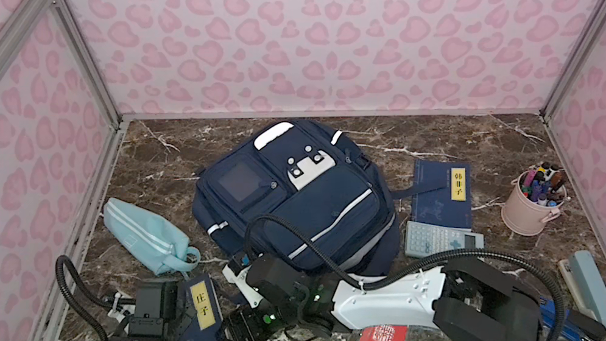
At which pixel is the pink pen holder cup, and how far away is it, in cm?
(538, 197), 90.3 cm
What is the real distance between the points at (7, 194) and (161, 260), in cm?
31.2
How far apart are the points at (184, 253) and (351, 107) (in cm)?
59.9
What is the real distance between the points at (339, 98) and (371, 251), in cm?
47.6
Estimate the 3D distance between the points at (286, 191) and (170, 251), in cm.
27.1
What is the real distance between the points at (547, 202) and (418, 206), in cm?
26.0
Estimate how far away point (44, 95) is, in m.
0.98
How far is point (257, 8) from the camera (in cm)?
103.2
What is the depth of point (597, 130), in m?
1.09
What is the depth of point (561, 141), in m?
1.23
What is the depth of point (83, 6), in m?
1.01
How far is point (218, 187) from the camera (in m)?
1.01
